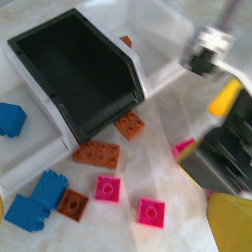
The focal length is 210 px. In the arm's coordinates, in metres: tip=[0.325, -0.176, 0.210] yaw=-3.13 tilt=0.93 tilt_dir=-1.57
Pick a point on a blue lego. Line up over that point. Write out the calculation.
Blue lego: pixel (8, 120)
Spot straight below the gripper: (102, 223)
Gap right in the picture ≈ -0.135 m
Gap up in the picture ≈ 0.132 m
Picture right, in the arm's axes = (cos(yaw), sin(yaw)) = (cos(-3.13), sin(-3.13)) = (-1.000, -0.012)
Picture up, in the arm's axes = (-sin(yaw), cos(yaw)) = (0.012, -1.000)
Move = gap right * picture right + gap up * picture up = -0.135 * (-1.000, -0.012) + 0.132 * (0.012, -1.000) = (0.137, -0.130) m
New position = tip + move = (0.325, -0.176) + (0.137, -0.130) = (0.462, -0.306) m
Length of the move = sqrt(0.137^2 + (-0.130)^2) = 0.189 m
Already lined up (within 0.02 m)? 0.189 >= 0.02, so no
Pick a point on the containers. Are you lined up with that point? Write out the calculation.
Containers: pixel (133, 79)
Spot straight below the gripper: (102, 223)
Gap right in the picture ≈ 0.043 m
Gap up in the picture ≈ 0.183 m
Picture right, in the arm's axes = (cos(yaw), sin(yaw)) = (cos(-3.13), sin(-3.13)) = (-1.000, -0.012)
Picture up, in the arm's axes = (-sin(yaw), cos(yaw)) = (0.012, -1.000)
Move = gap right * picture right + gap up * picture up = 0.043 * (-1.000, -0.012) + 0.183 * (0.012, -1.000) = (-0.041, -0.184) m
New position = tip + move = (0.325, -0.176) + (-0.041, -0.184) = (0.284, -0.360) m
Length of the move = sqrt((-0.041)^2 + (-0.184)^2) = 0.189 m
Lined up (within 0.02 m)? 0.189 >= 0.02, so no
